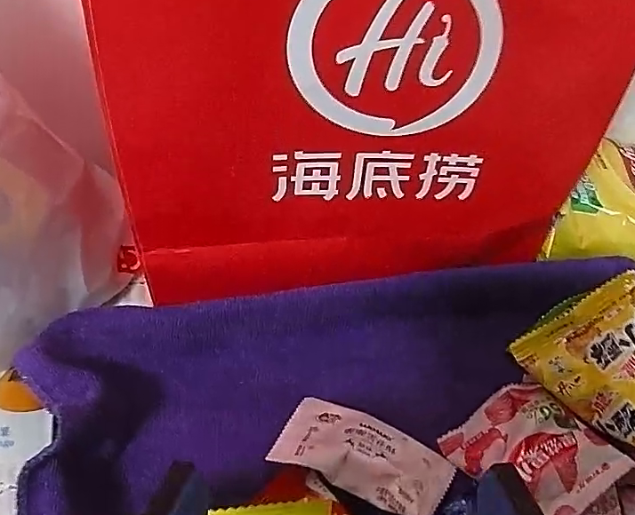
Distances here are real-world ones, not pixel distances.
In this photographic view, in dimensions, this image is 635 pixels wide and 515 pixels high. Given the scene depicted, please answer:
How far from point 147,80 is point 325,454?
162 mm

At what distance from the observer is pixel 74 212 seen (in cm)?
25.7

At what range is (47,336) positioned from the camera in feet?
0.73

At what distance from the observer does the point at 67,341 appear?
0.746 feet

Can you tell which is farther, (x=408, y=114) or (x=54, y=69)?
(x=54, y=69)

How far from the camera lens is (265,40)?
186 mm

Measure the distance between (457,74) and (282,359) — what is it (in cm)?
15.7

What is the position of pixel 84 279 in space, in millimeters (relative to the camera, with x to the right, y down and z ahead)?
(-121, 8, 265)

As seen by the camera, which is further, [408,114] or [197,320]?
[197,320]

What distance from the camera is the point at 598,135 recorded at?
23.7cm

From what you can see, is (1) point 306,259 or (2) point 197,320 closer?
(2) point 197,320

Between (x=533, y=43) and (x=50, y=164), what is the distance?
0.729 feet

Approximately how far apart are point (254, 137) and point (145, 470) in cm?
15.3

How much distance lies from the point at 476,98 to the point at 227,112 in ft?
0.33

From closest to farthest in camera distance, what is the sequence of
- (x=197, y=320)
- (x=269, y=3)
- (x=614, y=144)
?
(x=269, y=3), (x=197, y=320), (x=614, y=144)

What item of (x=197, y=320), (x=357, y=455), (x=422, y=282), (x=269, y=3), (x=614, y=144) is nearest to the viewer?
(x=269, y=3)

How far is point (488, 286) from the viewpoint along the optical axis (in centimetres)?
28.0

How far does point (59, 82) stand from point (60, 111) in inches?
0.73

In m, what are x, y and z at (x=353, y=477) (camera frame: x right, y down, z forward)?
(0.014, 0.089, 0.209)

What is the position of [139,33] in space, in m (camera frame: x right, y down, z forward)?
(-0.062, -0.080, 0.173)

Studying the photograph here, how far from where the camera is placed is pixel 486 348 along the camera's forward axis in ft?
0.92

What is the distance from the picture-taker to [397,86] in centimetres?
20.8

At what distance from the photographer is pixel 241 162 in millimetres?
227
